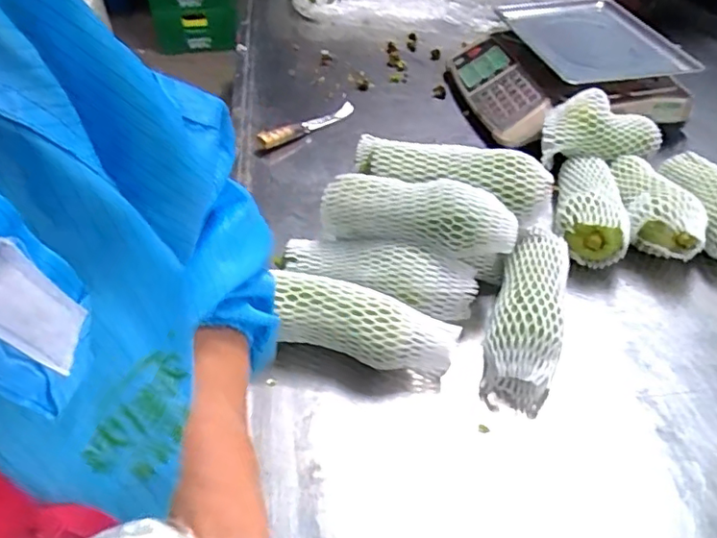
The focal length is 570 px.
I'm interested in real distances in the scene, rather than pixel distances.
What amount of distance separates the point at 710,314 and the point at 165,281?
66.9cm

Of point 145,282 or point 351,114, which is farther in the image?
point 351,114

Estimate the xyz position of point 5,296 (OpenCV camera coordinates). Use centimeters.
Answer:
(-9.6, 0.8, 16.2)

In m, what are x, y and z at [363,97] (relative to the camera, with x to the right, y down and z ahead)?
(0.012, -0.313, 1.039)

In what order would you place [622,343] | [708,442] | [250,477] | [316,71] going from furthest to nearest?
1. [316,71]
2. [622,343]
3. [708,442]
4. [250,477]

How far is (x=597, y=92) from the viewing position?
80.5 cm

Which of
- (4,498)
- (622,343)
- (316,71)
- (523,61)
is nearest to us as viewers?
(4,498)

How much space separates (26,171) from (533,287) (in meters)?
0.520

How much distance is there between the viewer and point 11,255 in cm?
16.4

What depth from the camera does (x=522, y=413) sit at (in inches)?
23.12

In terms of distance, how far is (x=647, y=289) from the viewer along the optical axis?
2.314 ft

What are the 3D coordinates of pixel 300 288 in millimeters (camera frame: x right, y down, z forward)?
(-61, 21, 617)

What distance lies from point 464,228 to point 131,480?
467 mm

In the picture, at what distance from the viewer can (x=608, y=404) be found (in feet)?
1.902

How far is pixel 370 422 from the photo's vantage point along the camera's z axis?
589 millimetres

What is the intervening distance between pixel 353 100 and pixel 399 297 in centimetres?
53.2

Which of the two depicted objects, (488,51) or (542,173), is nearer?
(542,173)

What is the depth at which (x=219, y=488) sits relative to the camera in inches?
10.66

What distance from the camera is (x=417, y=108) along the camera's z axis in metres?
1.045

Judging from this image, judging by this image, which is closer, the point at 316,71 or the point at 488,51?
the point at 488,51

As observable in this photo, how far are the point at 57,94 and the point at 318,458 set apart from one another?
444 mm

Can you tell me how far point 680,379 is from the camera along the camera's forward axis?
599 mm

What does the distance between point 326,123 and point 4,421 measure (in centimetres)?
86.2
